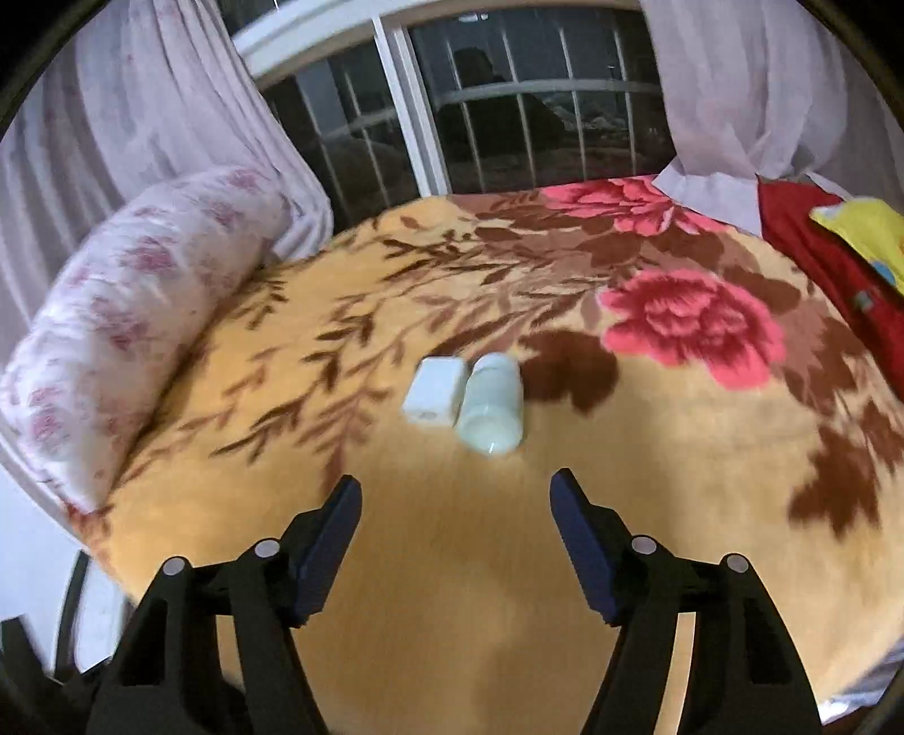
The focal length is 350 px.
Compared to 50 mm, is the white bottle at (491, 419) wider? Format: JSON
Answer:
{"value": false}
